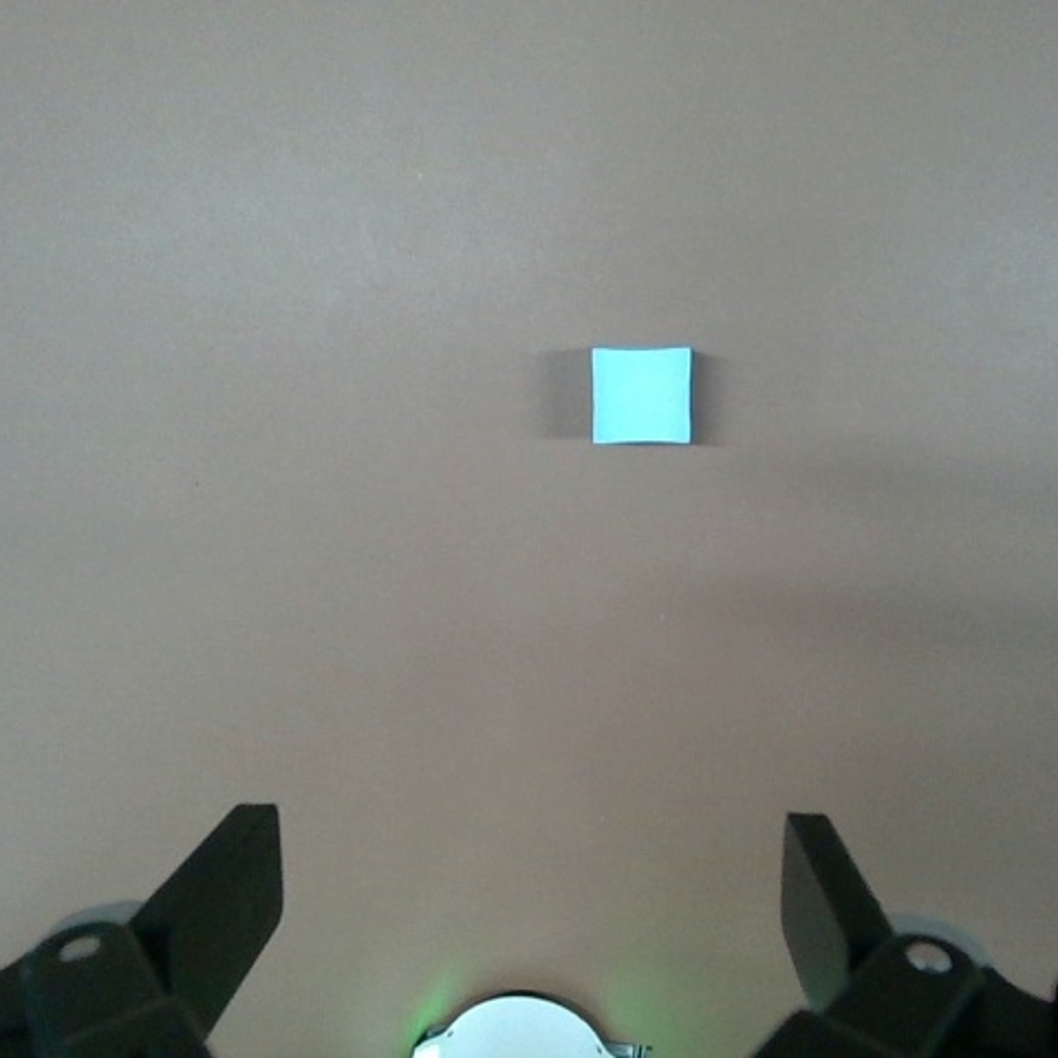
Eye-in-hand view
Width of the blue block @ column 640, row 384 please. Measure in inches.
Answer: Somewhere near 2.3 in.
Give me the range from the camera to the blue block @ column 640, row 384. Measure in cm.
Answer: About 53.5 cm.
